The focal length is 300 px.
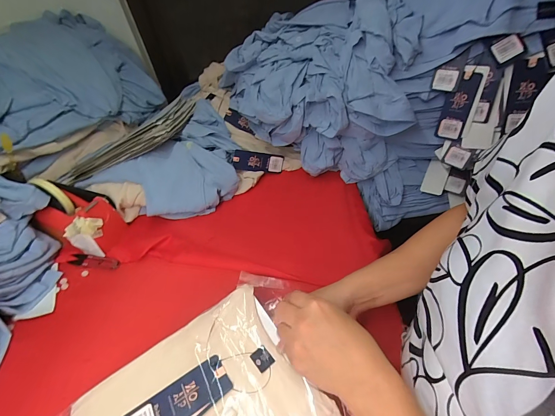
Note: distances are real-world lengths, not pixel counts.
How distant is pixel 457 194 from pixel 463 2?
366 mm

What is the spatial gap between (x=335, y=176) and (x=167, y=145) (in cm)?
37.9

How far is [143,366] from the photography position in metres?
0.366

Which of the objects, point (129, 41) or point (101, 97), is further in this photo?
point (129, 41)

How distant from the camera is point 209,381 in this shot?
0.346m

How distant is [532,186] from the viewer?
0.214m

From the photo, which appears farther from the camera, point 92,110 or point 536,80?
point 92,110

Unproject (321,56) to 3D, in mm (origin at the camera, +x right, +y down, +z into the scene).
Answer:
(80, -277, 542)

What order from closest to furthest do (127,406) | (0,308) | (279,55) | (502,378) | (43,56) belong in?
(502,378) < (127,406) < (0,308) < (279,55) < (43,56)

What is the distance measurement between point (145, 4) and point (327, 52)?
0.620 m

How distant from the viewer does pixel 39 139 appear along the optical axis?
640 millimetres

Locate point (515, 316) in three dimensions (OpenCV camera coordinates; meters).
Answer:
(0.164, 0.074, 0.204)

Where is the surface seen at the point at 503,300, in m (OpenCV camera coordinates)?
(0.162, 0.067, 0.213)

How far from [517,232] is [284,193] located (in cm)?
46.8

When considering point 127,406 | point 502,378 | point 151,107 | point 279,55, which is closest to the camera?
point 502,378

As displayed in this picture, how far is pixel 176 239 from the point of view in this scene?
55.4cm

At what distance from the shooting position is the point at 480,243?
0.241m

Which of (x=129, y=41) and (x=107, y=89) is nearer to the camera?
(x=107, y=89)

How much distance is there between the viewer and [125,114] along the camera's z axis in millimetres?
832

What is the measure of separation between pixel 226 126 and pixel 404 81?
39.9 cm

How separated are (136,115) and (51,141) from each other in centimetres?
24.3

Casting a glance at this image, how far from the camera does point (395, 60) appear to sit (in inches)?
19.64

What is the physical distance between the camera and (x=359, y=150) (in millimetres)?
616
